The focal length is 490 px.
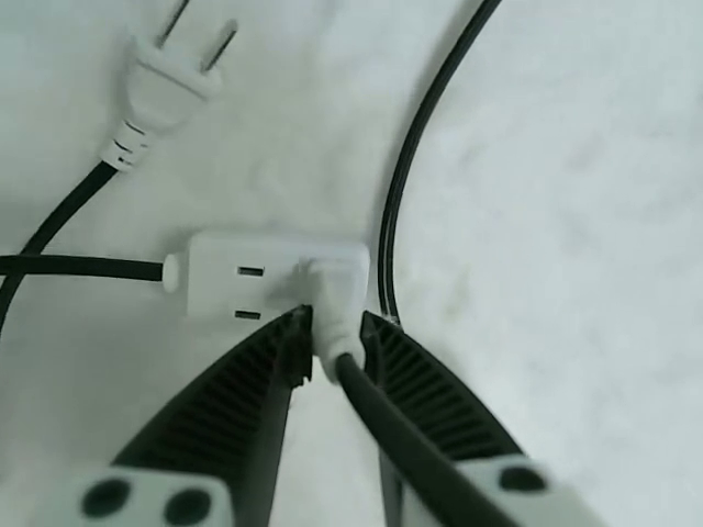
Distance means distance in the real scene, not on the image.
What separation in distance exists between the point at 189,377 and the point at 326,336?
56 millimetres

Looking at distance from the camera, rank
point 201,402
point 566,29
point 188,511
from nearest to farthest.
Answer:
point 188,511, point 201,402, point 566,29

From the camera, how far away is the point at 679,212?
137 mm

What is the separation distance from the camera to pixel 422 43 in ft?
0.428

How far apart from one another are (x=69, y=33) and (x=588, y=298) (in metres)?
0.159

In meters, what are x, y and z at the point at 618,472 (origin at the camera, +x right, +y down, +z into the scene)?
(0.081, 0.065, 0.155)

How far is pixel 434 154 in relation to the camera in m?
0.136

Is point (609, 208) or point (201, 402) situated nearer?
point (201, 402)

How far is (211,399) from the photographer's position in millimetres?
96

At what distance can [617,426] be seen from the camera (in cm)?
15.1

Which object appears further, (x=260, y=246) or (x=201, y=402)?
(x=260, y=246)

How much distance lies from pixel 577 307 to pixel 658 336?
0.026 meters

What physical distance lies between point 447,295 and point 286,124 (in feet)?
0.217

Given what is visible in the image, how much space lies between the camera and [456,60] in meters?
0.130

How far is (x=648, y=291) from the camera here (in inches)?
5.58

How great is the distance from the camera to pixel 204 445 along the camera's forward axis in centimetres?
8.6

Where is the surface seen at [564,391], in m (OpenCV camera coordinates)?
(0.061, 0.038, 0.149)

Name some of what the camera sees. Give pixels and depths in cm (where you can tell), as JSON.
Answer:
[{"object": "white outlet socket block", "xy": [250, 288], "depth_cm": 14.4}, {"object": "loose white plug", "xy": [165, 82], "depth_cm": 13.3}, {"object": "white two-prong plug", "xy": [330, 302]}]
